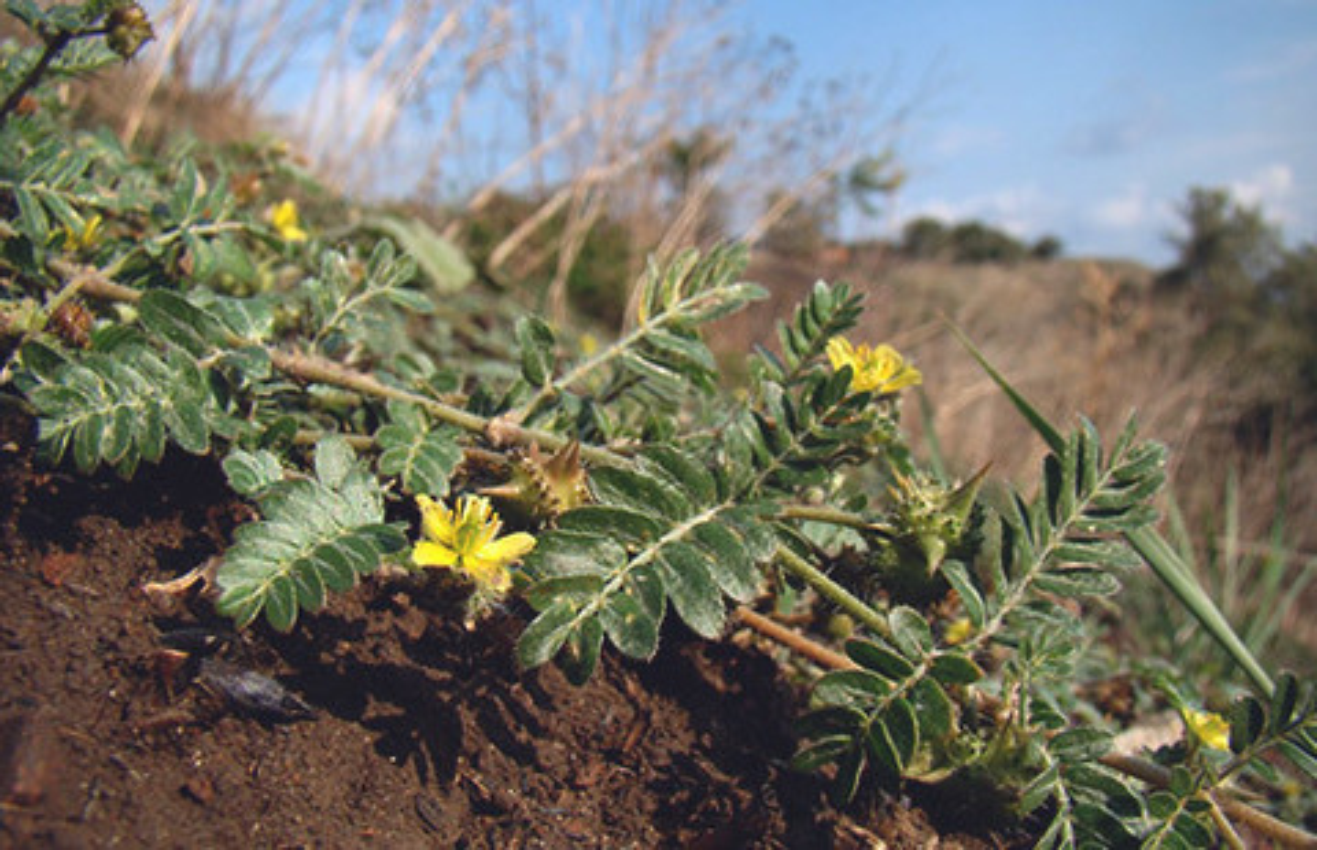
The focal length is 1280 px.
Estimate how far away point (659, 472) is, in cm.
13.8
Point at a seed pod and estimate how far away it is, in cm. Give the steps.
Position in the image: (544, 483)
Edge pixels: (481, 494), (583, 470)
Apparent size = √((583 - 481)² + (494 - 470)²) = 105 px
True size ≈ 1.2 cm
Depth = focal length · true size / apparent size = 1280 · 1.2 / 105 = 14.6 cm
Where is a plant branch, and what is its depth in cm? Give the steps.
Position in the image: (358, 382)
Edge pixels: (50, 267), (615, 464)
Apparent size = √((615 - 50)² + (464 - 267)²) = 598 px
True size ≈ 7.4 cm
Depth = focal length · true size / apparent size = 1280 · 7.4 / 598 = 15.8 cm
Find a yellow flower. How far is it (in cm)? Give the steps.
Position in the image: (470, 541)
Edge pixels: (421, 519), (517, 560)
Apparent size = √((517 - 421)² + (560 - 519)²) = 104 px
True size ≈ 1.1 cm
Depth = focal length · true size / apparent size = 1280 · 1.1 / 104 = 13.5 cm
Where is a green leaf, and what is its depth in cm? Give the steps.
Position in the image: (308, 541)
Edge pixels: (229, 615), (374, 481)
Apparent size = √((374 - 229)² + (615 - 481)²) = 197 px
True size ≈ 2.0 cm
Depth = focal length · true size / apparent size = 1280 · 2.0 / 197 = 13.0 cm
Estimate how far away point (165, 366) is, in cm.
14.4
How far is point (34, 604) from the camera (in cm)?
12.8
